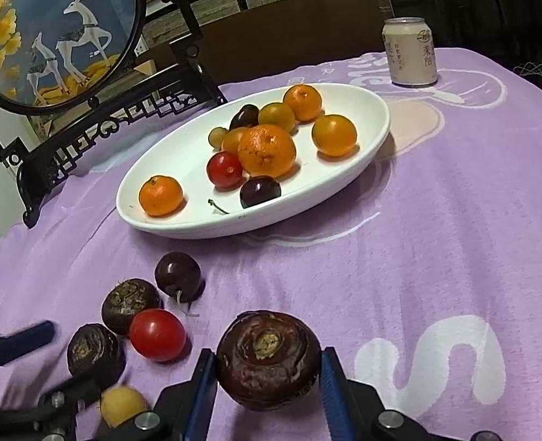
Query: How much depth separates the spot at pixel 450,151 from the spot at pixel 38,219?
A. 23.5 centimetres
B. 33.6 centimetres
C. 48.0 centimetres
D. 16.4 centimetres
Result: A. 23.5 centimetres
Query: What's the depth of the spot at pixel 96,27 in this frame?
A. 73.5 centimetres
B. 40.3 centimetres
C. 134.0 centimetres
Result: B. 40.3 centimetres
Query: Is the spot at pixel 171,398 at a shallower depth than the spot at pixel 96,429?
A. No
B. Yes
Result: B. Yes
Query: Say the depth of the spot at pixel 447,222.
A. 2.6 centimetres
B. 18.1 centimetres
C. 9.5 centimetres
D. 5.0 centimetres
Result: B. 18.1 centimetres
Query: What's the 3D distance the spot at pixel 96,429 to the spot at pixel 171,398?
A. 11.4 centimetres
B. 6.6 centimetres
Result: A. 11.4 centimetres
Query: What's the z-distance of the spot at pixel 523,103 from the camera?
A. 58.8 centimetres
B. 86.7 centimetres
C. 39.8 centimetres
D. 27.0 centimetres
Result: D. 27.0 centimetres
